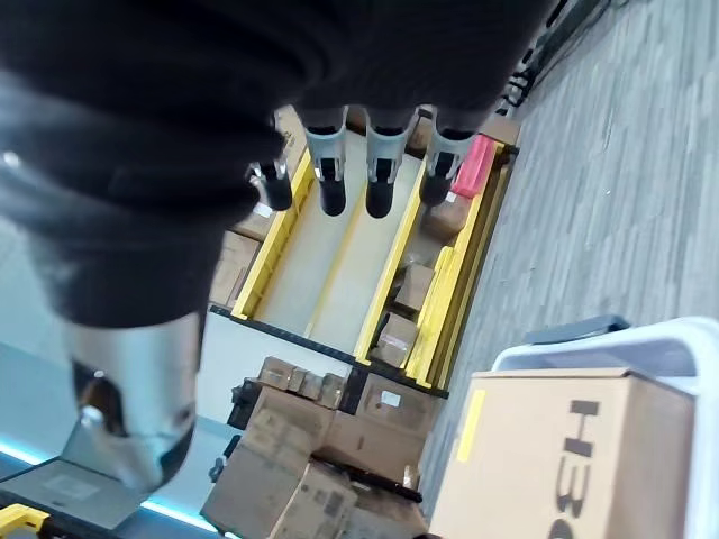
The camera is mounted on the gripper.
At what distance from the camera does the point at (299, 519) appear?
4.5 feet
Can you measure the point at (533, 281) to the point at (247, 382)?
4.7 feet
What's the depth to the point at (174, 42)?
0.2 feet
Straight-line distance, the point at (299, 519) to the point at (319, 494)?
0.4 feet
